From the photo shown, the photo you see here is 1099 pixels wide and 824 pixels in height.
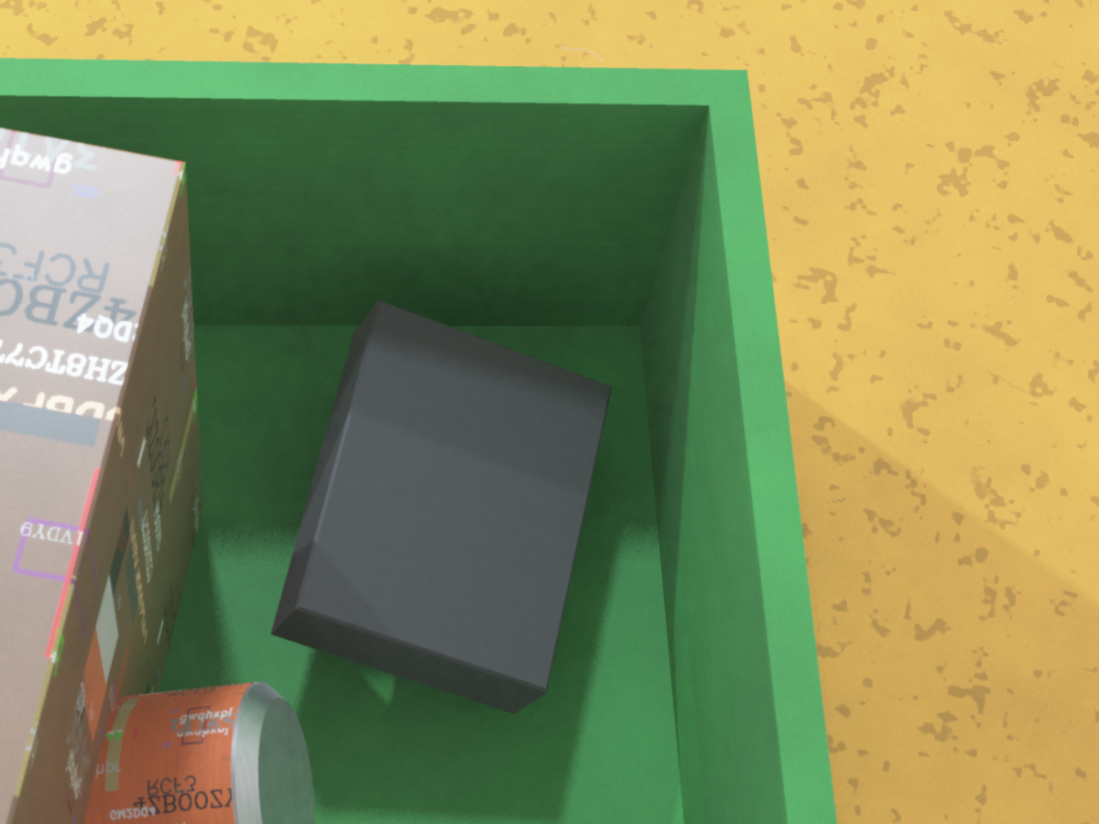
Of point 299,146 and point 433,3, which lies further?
point 433,3

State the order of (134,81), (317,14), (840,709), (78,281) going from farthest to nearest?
(317,14) → (840,709) → (134,81) → (78,281)

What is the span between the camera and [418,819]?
1.984 feet

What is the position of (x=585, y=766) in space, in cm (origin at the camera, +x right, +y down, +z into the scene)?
(1.0, 9.6, 61.7)

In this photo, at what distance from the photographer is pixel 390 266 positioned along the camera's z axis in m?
0.64

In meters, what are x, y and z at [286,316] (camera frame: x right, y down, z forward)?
(-0.076, -0.028, 0.661)

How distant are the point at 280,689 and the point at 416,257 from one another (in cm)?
12.5

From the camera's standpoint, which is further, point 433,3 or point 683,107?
point 433,3

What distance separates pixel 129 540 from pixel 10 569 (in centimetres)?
6.8

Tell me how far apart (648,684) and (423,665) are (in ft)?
0.24

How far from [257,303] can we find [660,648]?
0.15m

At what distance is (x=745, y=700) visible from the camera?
0.54 meters

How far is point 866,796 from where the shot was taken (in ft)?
2.05

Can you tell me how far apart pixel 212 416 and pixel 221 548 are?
0.135ft

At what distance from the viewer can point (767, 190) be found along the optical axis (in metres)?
0.71

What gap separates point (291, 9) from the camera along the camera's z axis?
2.361 feet

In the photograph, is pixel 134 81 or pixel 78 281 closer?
pixel 78 281

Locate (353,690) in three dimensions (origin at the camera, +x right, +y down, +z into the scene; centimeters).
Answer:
(-5.3, 7.6, 61.9)

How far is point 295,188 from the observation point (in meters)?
0.60

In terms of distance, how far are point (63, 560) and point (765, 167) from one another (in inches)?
13.33

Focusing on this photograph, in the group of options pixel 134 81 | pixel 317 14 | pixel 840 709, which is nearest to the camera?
pixel 134 81

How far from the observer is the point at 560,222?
0.62 meters

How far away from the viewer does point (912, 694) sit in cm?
64.0
